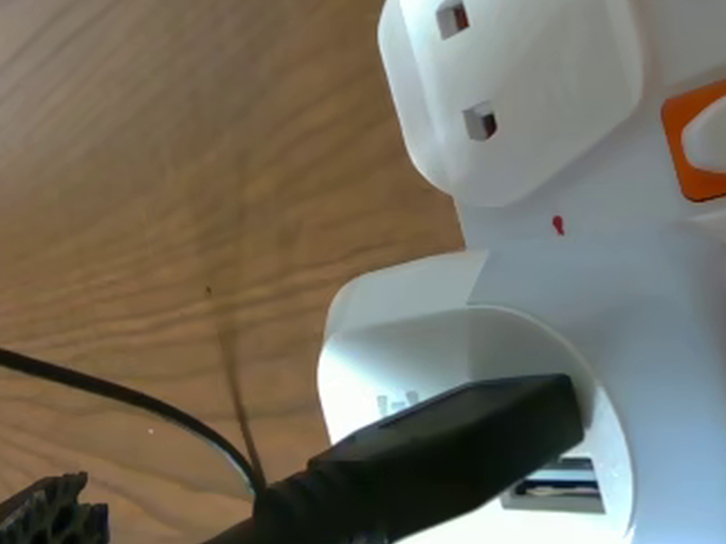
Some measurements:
The black plug is located three centimetres from the end effector's fingertips.
